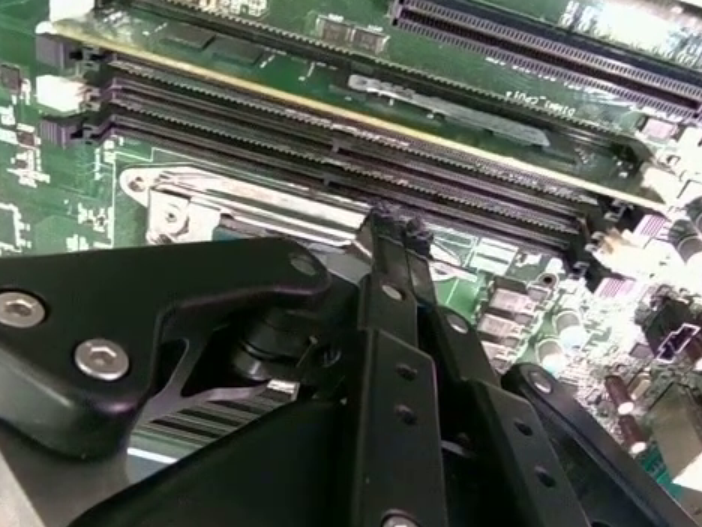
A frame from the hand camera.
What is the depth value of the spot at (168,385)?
about 3.6 in
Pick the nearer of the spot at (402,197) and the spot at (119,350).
the spot at (119,350)
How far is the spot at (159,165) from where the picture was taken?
about 6.7 in
